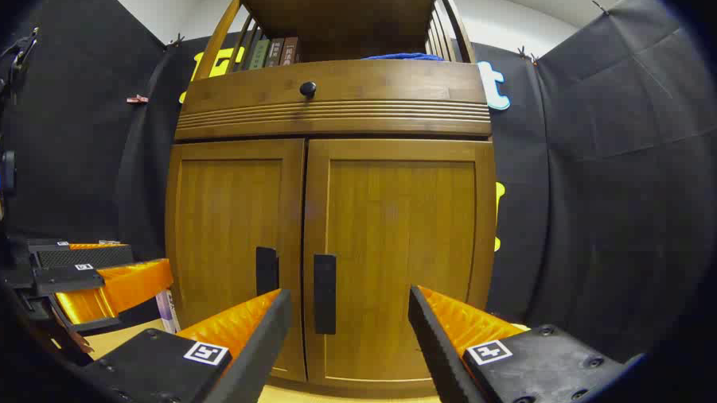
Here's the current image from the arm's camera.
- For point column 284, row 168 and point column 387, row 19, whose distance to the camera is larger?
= point column 387, row 19
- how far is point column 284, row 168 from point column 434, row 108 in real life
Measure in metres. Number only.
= 0.245
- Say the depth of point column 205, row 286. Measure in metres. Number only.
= 0.360
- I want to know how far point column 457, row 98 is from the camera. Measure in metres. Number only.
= 0.339
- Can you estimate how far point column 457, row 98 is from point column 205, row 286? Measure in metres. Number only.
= 0.539
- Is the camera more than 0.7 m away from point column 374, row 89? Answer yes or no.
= No
